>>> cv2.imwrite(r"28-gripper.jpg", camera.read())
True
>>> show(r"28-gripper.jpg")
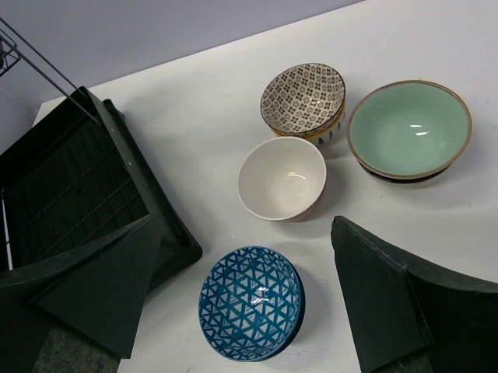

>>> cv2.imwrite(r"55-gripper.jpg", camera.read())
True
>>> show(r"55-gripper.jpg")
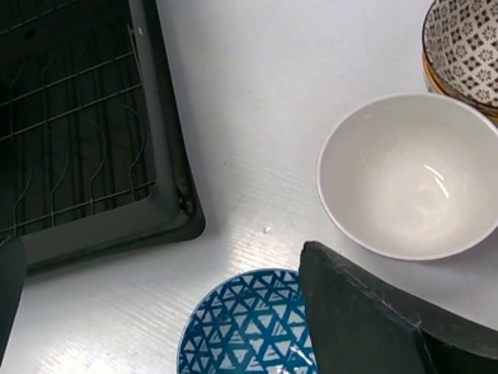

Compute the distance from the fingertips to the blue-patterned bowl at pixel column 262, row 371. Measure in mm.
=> 230 mm
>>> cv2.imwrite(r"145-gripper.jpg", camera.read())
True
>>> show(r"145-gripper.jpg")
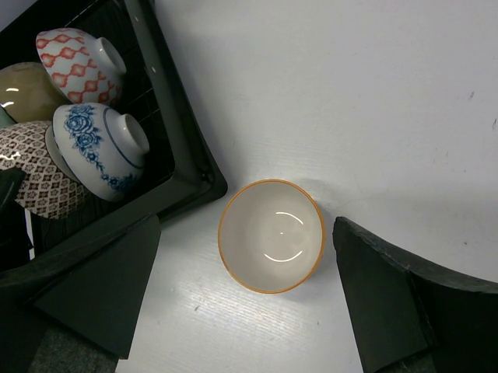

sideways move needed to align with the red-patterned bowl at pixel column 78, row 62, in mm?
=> 199 mm left
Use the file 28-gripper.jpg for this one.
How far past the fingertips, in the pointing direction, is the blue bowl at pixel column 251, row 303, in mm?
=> 44 mm
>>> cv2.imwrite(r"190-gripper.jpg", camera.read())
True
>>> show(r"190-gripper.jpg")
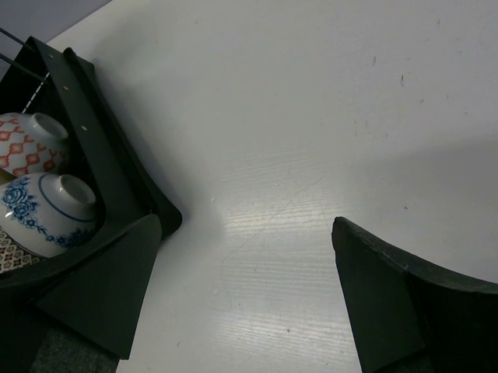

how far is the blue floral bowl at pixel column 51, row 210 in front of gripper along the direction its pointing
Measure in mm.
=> 103 mm
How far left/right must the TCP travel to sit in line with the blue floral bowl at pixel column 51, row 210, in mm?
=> 213 mm left
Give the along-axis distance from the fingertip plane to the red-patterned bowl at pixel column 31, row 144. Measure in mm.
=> 202 mm
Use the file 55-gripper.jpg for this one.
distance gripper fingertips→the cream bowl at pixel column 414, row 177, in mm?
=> 282 mm
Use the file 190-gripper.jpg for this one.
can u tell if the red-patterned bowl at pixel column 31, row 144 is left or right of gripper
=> Left
